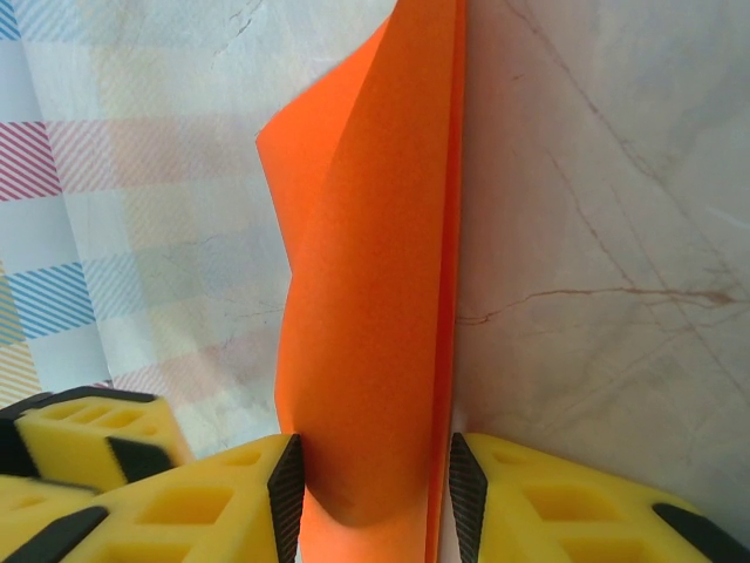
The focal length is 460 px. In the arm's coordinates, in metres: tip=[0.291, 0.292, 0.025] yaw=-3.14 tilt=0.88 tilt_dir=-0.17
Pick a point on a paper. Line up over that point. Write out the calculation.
Paper: pixel (360, 157)
Spot straight below the gripper: (376, 457)
Gap right in the picture ≈ 0.000 m
Gap up in the picture ≈ 0.059 m
Picture right, in the arm's axes = (cos(yaw), sin(yaw)) = (cos(-3.14), sin(-3.14)) = (-1.000, -0.002)
Picture up, in the arm's axes = (-sin(yaw), cos(yaw)) = (0.002, -1.000)
Move = gap right × picture right + gap up × picture up = 0.000 × (-1.000, -0.002) + 0.059 × (0.002, -1.000) = (0.000, -0.059) m
Goal = tip + move = (0.291, 0.292) + (0.000, -0.059) = (0.291, 0.233) m
Length of the move = √(0.000² + (-0.059)²) = 0.059 m
Already lined up (within 0.02 m)? 0.059 ≥ 0.02, so no
